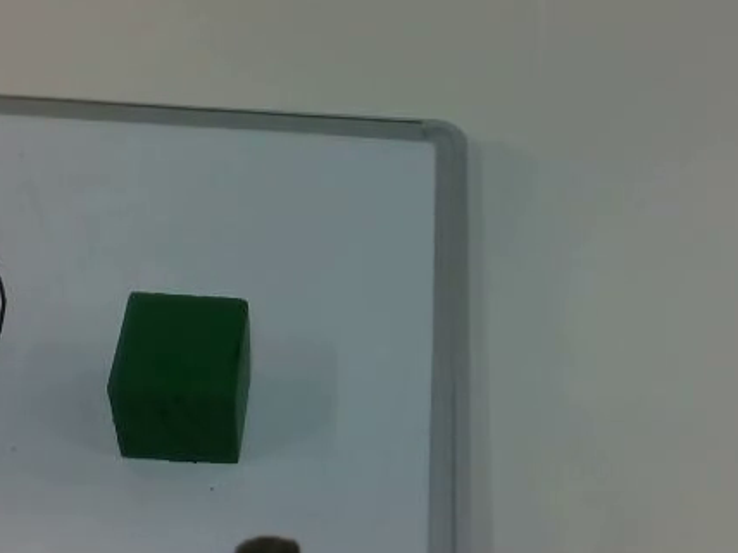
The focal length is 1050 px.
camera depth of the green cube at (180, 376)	395 mm
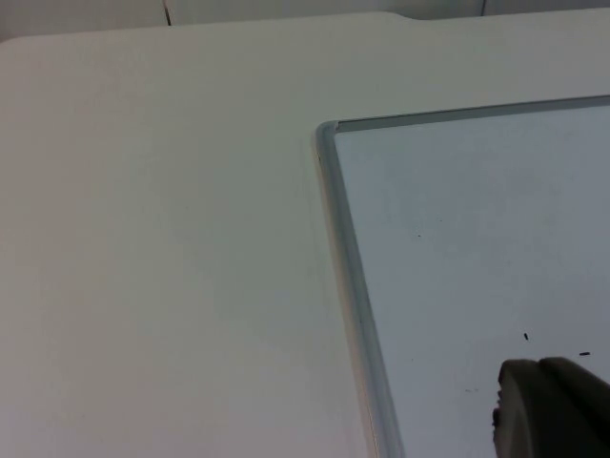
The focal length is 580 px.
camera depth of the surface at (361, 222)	504 mm
